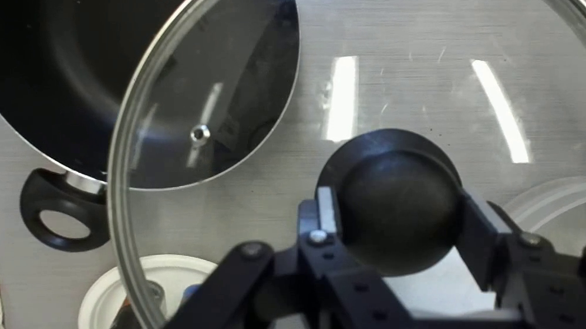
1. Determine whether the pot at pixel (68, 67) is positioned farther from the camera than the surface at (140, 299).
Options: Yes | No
Yes
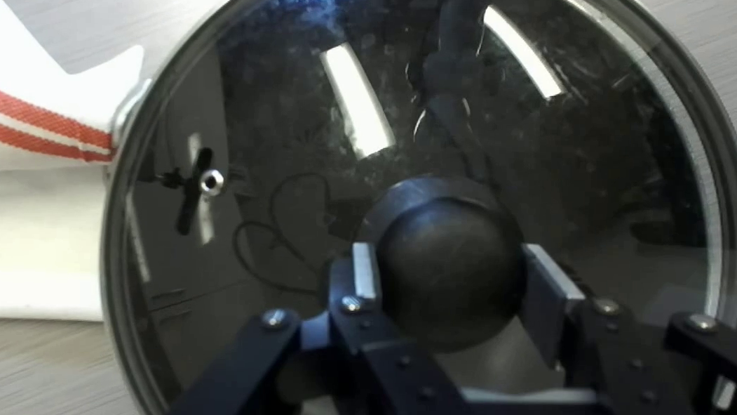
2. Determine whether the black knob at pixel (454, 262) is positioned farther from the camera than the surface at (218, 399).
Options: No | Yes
Yes
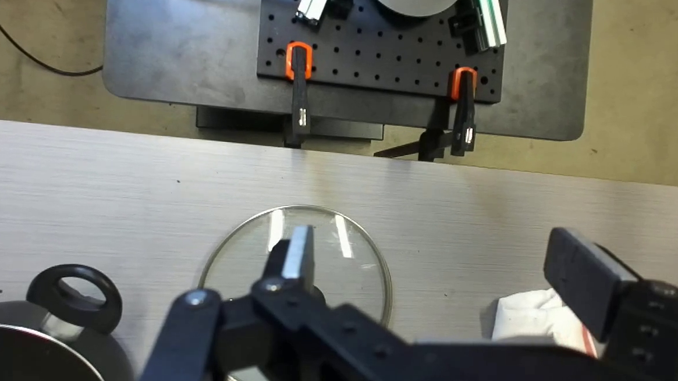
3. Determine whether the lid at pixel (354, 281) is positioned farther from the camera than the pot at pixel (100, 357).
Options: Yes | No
Yes
